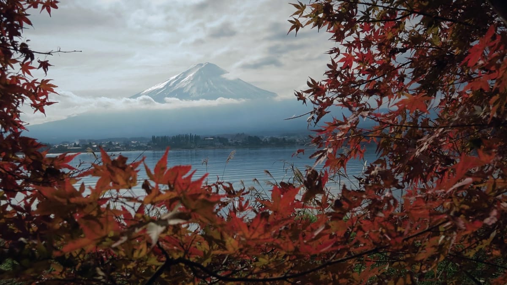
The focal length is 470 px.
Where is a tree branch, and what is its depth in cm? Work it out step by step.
Pixel: (287, 274)
Edge pixels: (173, 262), (447, 221)
Apparent span = sqrt((447 - 173)**2 + (262 - 221)**2) = 277 px
Actual span ~ 75.0 cm
Distance from the camera = focal length * actual span / apparent span = 470 * 75.0 / 277 = 127.3 cm
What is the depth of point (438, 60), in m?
1.563
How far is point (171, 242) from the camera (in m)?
1.286
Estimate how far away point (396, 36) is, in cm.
166.7
